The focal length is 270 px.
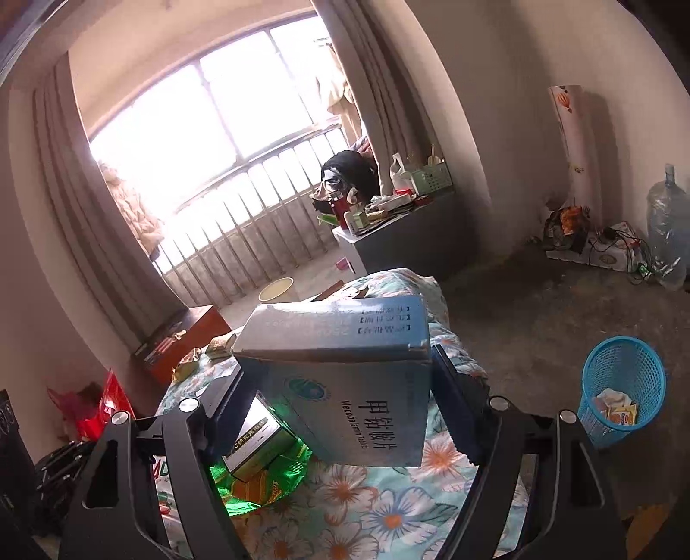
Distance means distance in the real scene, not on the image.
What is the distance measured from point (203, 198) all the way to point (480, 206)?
2143mm

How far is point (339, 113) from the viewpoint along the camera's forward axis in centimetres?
190.4

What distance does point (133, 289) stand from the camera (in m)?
1.187

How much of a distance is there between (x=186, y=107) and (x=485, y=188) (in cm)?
256.3

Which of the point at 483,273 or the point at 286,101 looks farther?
the point at 286,101

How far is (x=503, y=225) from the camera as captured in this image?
1125mm

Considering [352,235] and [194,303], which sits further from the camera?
[194,303]

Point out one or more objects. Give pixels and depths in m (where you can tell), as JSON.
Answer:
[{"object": "blue-grey medicine box", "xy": [346, 370], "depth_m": 0.084}, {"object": "blue trash basket", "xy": [620, 388]}, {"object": "cluttered grey cabinet", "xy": [401, 232], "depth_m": 1.108}]

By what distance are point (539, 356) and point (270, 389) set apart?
91.4 cm

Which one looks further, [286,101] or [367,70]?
[286,101]

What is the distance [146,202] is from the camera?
170.2 centimetres

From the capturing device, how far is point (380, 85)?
1.074 metres

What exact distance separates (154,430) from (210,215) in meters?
2.424

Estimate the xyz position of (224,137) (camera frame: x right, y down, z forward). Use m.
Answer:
(-1.084, -1.351, 1.990)

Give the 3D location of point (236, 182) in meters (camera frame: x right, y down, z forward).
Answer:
(-0.921, -0.890, 2.066)

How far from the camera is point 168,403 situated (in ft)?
1.452

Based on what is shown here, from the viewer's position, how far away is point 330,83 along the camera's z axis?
5.258ft

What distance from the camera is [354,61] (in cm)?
99.8
